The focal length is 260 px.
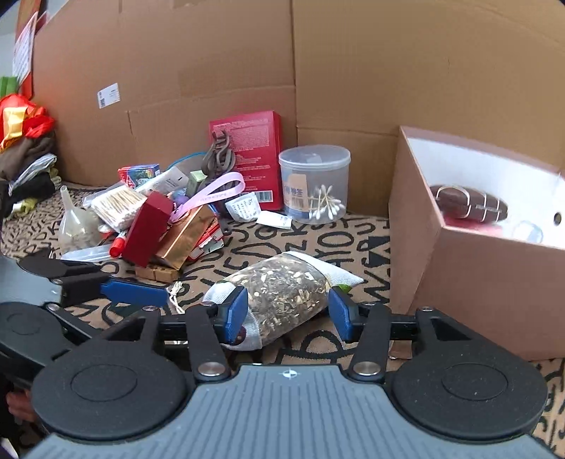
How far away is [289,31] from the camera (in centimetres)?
29.2

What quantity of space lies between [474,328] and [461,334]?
97mm

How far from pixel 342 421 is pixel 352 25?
1.252 feet

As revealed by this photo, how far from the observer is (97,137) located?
18.38 inches

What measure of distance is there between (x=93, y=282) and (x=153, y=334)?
0.131m

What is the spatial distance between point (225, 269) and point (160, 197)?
111mm

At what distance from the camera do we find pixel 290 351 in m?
0.184

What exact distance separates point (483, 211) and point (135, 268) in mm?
413

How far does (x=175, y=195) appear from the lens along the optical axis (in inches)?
13.36

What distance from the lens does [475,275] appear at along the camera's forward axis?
0.375ft

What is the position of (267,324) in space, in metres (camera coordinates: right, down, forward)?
(-0.014, 0.059, 0.155)

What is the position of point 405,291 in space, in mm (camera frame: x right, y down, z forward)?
(77, 42, 163)

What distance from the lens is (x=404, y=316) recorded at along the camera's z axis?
0.296 feet

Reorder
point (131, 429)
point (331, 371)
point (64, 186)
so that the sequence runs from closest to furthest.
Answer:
point (131, 429) → point (331, 371) → point (64, 186)

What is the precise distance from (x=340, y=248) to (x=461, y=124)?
242 millimetres

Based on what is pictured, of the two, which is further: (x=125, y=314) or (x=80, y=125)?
(x=80, y=125)

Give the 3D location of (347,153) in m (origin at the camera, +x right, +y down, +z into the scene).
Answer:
(0.072, -0.095, 0.321)

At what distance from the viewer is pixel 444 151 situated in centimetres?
30.7

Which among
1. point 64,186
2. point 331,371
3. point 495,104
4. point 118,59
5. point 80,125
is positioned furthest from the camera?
point 80,125

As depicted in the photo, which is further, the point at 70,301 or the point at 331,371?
the point at 70,301

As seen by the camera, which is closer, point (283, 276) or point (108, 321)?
point (283, 276)

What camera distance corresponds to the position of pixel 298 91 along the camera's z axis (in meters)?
0.336

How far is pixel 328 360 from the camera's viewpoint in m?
0.175
